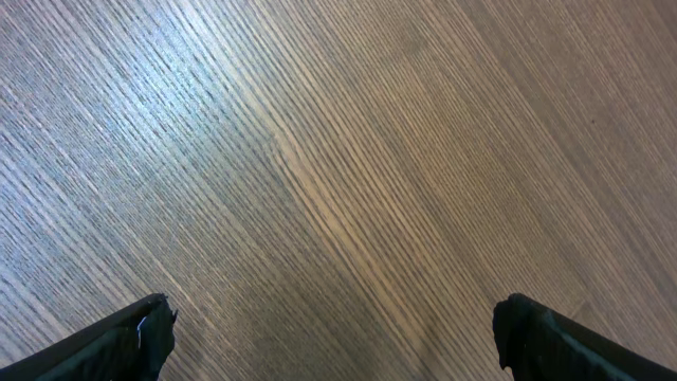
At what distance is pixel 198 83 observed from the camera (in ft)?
0.460

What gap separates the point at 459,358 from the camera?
16.1 cm

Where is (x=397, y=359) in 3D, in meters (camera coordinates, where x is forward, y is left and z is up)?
(0.152, -0.025, -0.075)

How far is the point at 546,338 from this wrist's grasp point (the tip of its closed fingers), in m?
0.051

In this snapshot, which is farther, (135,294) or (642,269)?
(642,269)

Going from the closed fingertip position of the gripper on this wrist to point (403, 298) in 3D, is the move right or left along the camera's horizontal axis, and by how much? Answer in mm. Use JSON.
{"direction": "right", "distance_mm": 30}

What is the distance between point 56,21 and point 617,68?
0.988 feet

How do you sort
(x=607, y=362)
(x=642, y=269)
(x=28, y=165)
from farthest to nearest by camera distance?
1. (x=642, y=269)
2. (x=28, y=165)
3. (x=607, y=362)

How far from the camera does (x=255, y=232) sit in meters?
0.140

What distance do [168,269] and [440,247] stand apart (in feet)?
0.389

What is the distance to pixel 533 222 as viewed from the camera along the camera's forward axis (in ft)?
0.605

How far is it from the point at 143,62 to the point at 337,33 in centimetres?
8.5

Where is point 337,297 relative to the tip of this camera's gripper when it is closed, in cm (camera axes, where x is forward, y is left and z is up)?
(5.2, 0.0, -1.2)

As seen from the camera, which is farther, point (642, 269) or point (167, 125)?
point (642, 269)

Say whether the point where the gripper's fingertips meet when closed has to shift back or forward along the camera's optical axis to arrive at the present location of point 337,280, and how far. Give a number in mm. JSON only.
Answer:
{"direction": "forward", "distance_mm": 53}

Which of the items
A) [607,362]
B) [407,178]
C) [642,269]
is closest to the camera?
[607,362]

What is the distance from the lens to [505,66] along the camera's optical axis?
19.1cm

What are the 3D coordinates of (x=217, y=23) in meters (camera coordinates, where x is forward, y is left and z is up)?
(0.145, 0.053, 0.071)

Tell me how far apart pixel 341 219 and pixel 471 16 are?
0.445 ft

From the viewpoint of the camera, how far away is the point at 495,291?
172 mm

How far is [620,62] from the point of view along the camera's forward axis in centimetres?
22.2

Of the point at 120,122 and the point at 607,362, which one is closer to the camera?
the point at 607,362

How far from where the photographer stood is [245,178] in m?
0.142

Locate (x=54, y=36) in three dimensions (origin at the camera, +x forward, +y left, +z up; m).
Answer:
(0.126, 0.107, 0.058)

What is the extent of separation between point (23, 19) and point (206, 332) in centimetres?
13.3

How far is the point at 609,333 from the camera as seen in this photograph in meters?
0.192

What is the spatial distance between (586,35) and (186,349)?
28.0 cm
